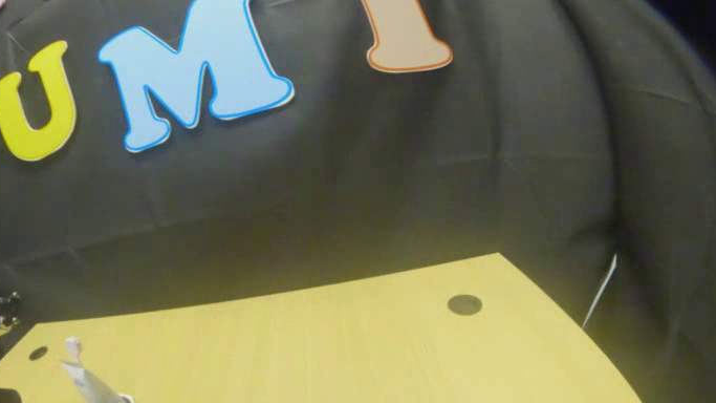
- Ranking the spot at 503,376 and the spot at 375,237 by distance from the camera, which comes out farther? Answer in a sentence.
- That would be the spot at 375,237.
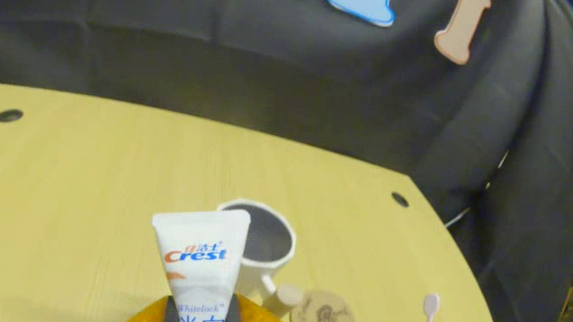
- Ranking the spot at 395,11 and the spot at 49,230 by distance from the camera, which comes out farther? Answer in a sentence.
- That would be the spot at 395,11.
